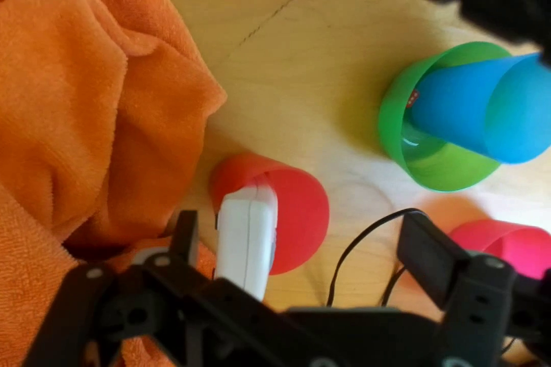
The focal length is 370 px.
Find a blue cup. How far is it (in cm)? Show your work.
Pixel: (481, 106)
Opposite edges: (480, 62), (480, 154)
Size in pixels = 154 - 62 = 92 px
True size ~ 6.5 cm
Distance = focal length * true size / size in pixels = 370 * 6.5 / 92 = 26.1 cm
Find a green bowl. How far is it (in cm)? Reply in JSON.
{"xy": [447, 168], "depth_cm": 33.6}
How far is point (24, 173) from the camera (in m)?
0.177
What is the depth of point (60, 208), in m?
0.201
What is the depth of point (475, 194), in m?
0.383
